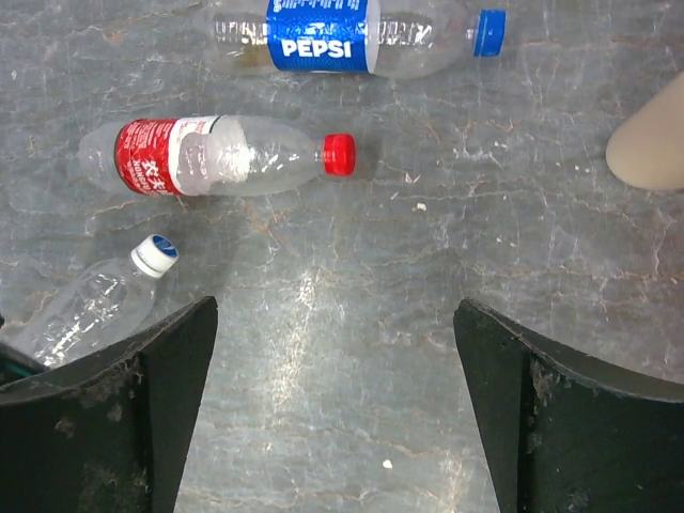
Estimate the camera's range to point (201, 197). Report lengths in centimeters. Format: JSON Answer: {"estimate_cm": 37.9}
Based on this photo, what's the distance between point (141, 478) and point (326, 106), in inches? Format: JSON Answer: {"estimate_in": 12.6}
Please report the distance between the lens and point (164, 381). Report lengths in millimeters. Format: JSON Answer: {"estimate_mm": 105}
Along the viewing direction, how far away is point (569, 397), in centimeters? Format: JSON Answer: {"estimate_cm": 7.7}
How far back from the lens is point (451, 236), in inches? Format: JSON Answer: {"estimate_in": 12.8}
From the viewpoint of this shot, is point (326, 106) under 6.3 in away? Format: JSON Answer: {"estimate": false}
